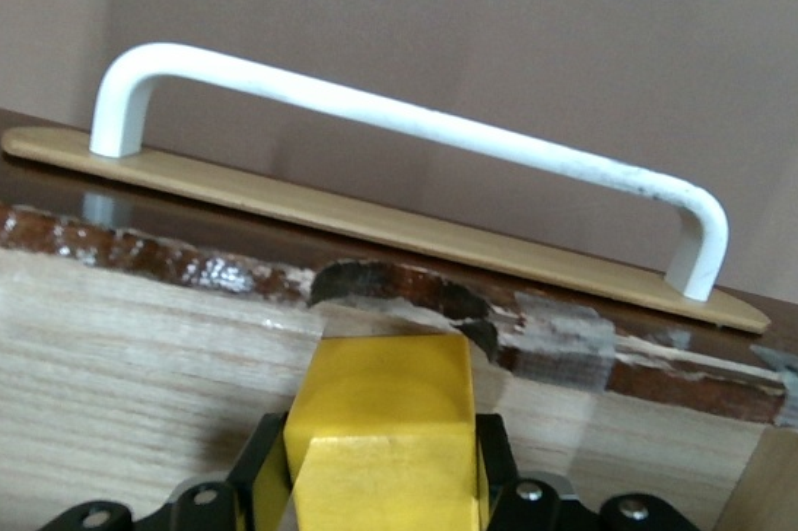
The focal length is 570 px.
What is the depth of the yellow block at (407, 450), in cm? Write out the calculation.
Actual size ≈ 4.8 cm
Edges: (286, 453), (480, 449)
Size in the image = √((480 - 286)² + (453 - 449)²) = 194 px
Depth = focal length · actual size / size in the image = 570 · 4.8 / 194 = 14.1 cm
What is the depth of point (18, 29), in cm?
25.9
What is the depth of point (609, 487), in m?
0.21
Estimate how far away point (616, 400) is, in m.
0.20
